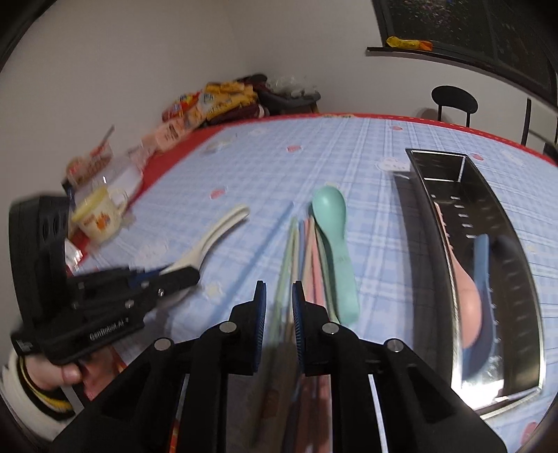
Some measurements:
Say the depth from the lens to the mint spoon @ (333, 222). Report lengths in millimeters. 207 millimeters
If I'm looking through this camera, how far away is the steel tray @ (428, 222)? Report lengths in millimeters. 164 millimeters
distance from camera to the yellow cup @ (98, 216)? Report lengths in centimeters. 29.1 centimeters
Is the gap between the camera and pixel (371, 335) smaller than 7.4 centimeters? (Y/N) N
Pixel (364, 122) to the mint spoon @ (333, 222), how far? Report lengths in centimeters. 33.6 centimeters
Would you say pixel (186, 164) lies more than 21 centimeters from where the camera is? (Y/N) Y
